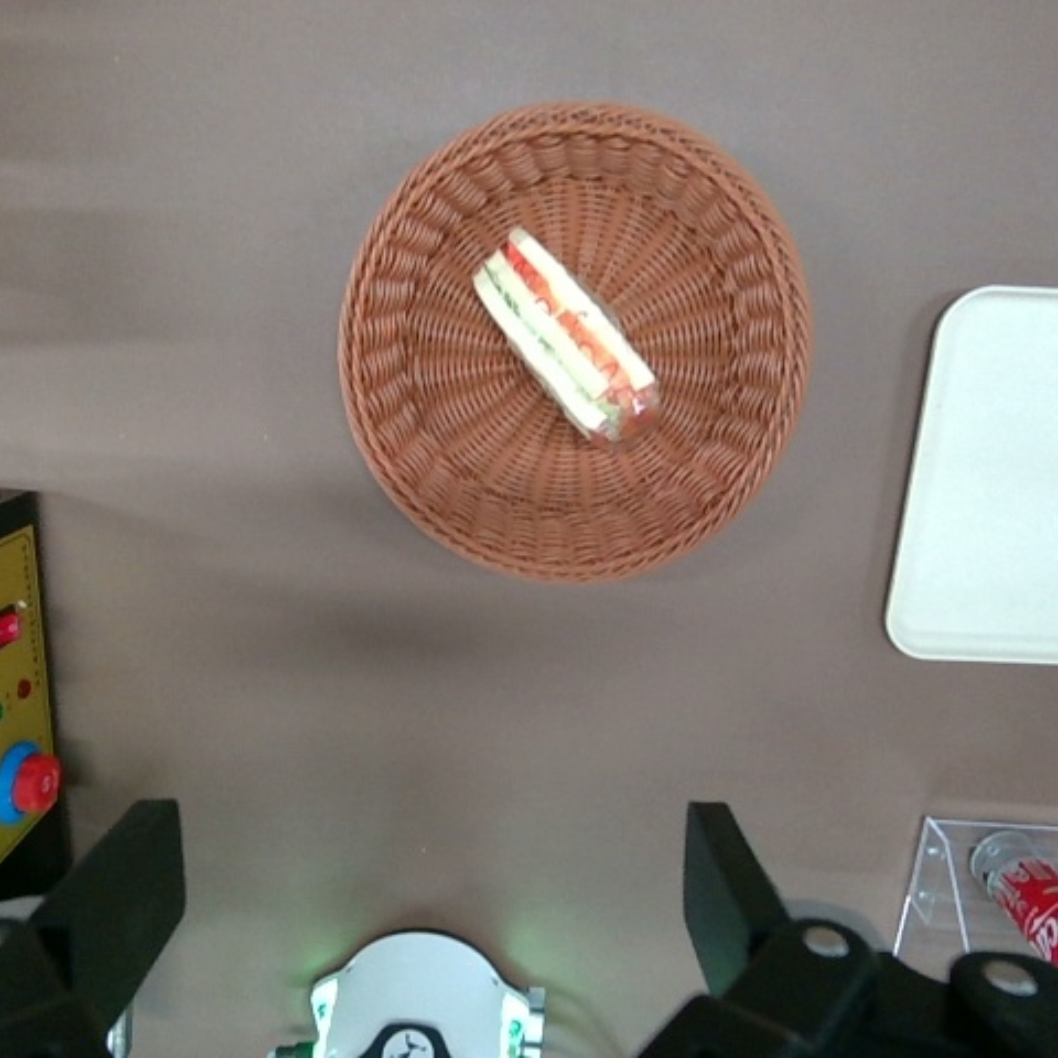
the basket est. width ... 29.1 centimetres
